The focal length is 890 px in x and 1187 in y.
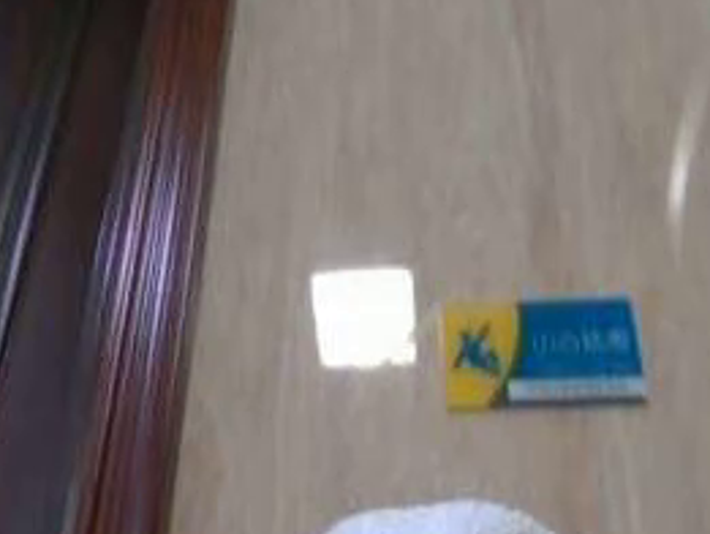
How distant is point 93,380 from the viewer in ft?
1.643

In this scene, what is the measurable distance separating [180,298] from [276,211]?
0.287 ft

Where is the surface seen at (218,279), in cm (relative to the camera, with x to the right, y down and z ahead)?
(-8.4, 0.7, 55.6)

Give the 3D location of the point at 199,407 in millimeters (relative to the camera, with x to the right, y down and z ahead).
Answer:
(-88, 61, 503)

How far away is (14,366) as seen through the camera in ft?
2.150

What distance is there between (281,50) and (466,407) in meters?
0.283

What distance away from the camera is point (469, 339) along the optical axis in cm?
51.5

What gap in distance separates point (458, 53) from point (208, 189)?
0.202 meters

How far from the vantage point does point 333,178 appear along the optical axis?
0.598 meters

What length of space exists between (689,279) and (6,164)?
56.8cm

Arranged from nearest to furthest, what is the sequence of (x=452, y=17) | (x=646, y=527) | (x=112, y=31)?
(x=646, y=527) < (x=452, y=17) < (x=112, y=31)

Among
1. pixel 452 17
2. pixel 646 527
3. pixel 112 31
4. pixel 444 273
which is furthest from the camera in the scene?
pixel 112 31

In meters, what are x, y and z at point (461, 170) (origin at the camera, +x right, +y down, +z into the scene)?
(0.072, -0.047, 0.595)

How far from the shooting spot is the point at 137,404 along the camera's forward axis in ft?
1.593

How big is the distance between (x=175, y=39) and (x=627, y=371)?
1.241 ft

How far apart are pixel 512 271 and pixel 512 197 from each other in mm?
49

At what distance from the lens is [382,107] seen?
634mm

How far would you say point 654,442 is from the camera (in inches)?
18.48

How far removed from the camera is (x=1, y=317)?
0.683 m

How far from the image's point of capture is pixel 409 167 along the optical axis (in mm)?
600

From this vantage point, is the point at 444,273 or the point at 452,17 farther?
the point at 452,17

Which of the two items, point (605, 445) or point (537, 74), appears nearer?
point (605, 445)
